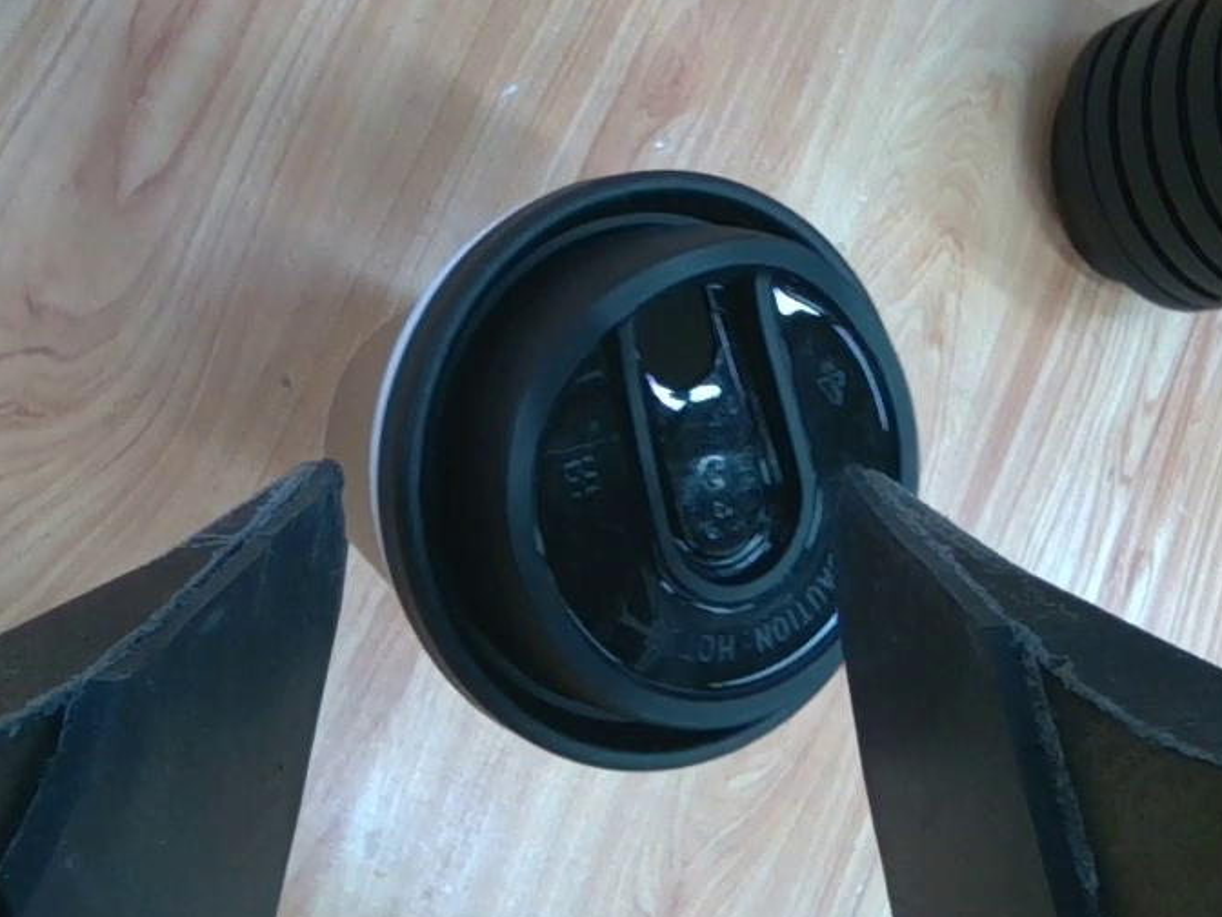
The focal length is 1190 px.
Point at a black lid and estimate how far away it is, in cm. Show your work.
Location: (644, 377)
Edges: (525, 735), (749, 192)
Apparent span = √((749 - 525)² + (735 - 192)²) = 587 px
True span ≈ 8.7 cm
Depth = focal length · true span / apparent span = 1190 · 8.7 / 587 = 17.6 cm
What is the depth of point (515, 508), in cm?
15.3
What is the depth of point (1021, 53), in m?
0.34
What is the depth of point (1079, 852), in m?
0.07
